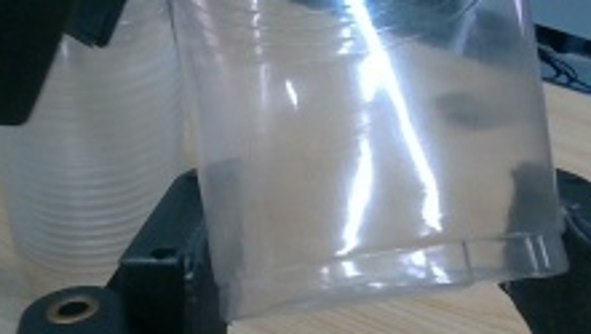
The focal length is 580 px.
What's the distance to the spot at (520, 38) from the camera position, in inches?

3.1

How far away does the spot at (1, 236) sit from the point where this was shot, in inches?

9.7

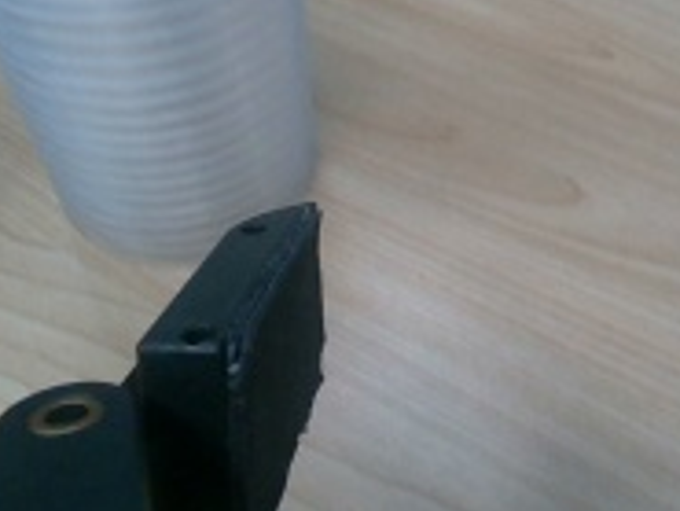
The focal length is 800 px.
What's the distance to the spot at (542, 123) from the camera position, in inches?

9.4

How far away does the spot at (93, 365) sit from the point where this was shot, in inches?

7.7

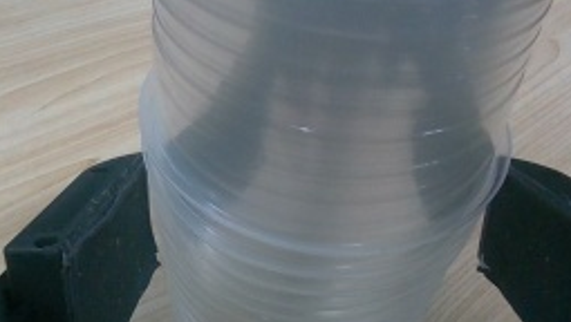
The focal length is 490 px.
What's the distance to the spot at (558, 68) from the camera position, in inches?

11.7

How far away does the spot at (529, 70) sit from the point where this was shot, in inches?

11.5

